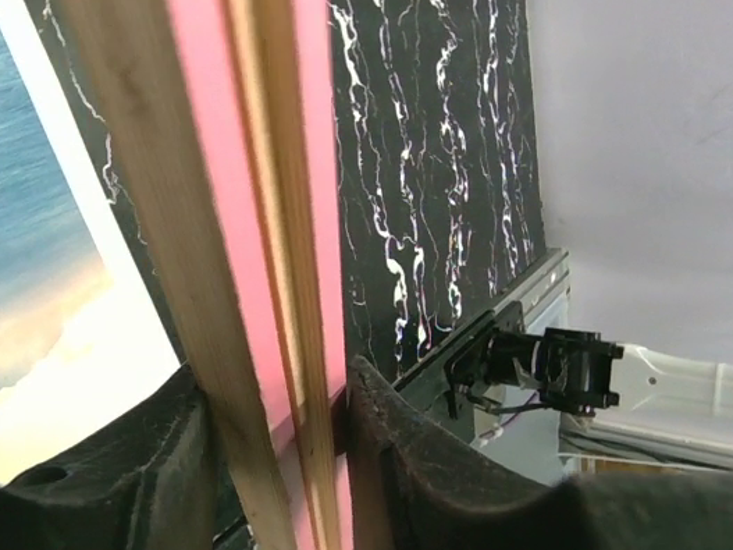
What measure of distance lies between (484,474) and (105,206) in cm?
28.6

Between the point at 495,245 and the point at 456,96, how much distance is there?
18.8 cm

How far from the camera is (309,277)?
3.98 inches

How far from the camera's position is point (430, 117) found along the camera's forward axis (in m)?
0.599

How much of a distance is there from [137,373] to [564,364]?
463 millimetres

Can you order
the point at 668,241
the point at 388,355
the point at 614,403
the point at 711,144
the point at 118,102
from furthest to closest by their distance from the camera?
the point at 668,241 > the point at 711,144 > the point at 614,403 > the point at 388,355 > the point at 118,102

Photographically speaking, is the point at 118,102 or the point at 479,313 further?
the point at 479,313

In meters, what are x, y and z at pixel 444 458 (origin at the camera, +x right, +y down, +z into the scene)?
(0.010, 0.025, 0.082)

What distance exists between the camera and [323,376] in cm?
11.7

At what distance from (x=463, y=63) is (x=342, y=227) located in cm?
27.4

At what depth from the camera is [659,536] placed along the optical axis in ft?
0.108

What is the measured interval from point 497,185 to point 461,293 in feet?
0.490

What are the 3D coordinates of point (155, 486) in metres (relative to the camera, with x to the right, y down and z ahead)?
(-0.025, 0.025, 0.067)

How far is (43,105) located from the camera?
0.279m

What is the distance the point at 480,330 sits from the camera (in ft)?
2.322

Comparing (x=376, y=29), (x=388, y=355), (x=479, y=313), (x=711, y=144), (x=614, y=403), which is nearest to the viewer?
(x=376, y=29)

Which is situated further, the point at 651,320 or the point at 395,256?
the point at 651,320

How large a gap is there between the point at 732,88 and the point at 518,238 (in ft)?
0.976

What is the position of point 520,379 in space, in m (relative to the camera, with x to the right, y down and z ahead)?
(0.166, 0.114, 0.677)

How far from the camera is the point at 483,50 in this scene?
0.690 metres

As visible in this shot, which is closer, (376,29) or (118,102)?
(118,102)

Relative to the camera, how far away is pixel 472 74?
67.1 centimetres

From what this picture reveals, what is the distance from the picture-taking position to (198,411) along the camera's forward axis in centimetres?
10.1
